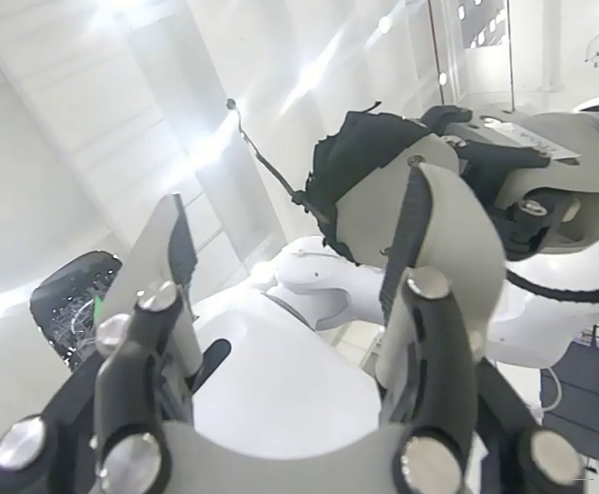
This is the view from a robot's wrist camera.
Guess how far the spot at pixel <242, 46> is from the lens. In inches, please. about 138.2in
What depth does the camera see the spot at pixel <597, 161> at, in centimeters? about 17.2cm
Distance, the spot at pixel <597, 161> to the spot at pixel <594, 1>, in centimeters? about 672.8cm
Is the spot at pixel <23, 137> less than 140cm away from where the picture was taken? nope
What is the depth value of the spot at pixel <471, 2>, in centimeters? about 572.3cm
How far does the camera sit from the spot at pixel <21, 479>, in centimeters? about 7.4cm
